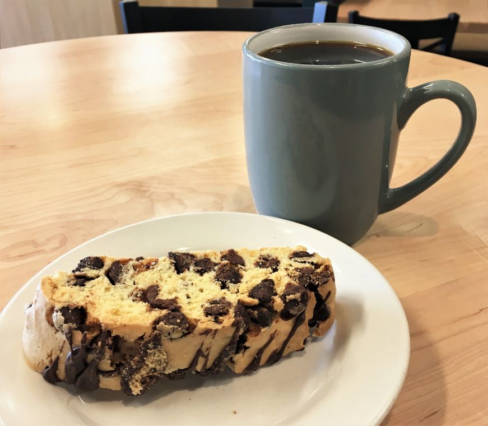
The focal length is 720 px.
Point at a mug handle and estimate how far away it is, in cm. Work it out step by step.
Position in the image: (450, 155)
Edge pixels: (395, 208), (455, 82)
Size in the image = sqrt((455 - 395)^2 + (208 - 82)^2) = 140 px
Actual size ≈ 7.0 cm
Depth = focal length * actual size / size in the image = 720 * 7.0 / 140 = 36.0 cm
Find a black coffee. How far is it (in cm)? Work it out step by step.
Position in the image: (326, 52)
Edge pixels: (259, 54), (391, 52)
Size in the image = sqrt((391 - 259)^2 + (54 - 52)^2) = 132 px
Actual size ≈ 6.9 cm
Depth = focal length * actual size / size in the image = 720 * 6.9 / 132 = 37.6 cm
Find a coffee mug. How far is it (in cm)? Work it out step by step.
Position in the image: (335, 129)
Edge pixels: (244, 129), (473, 128)
Size in the image = sqrt((473 - 244)^2 + (129 - 128)^2) = 229 px
Actual size ≈ 11.4 cm
Depth = focal length * actual size / size in the image = 720 * 11.4 / 229 = 35.8 cm
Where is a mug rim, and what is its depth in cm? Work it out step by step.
Position in the image: (319, 68)
Edge pixels: (242, 49), (410, 49)
Size in the image = 410 - 242 = 168 px
Actual size ≈ 8.0 cm
Depth = focal length * actual size / size in the image = 720 * 8.0 / 168 = 34.3 cm
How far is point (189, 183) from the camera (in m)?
0.453
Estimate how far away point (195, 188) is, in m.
0.448
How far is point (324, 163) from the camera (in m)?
0.360
